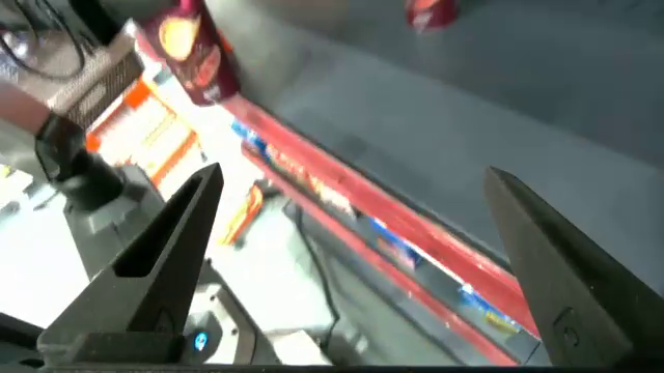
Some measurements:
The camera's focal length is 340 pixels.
d(pixel (x=228, y=327), pixel (x=389, y=204)) (centimetres): 26.0
pixel (x=228, y=327) observed depth (centimetres): 42.5
distance camera to pixel (x=389, y=204) (centimetres): 34.0
farther one between pixel (x=219, y=93) and pixel (x=418, y=291): pixel (x=418, y=291)
distance camera to pixel (x=526, y=244) (centimetres): 9.8
estimated depth of pixel (x=532, y=354) (centimetres): 56.0
pixel (x=636, y=202) camera range (centimetres): 27.1
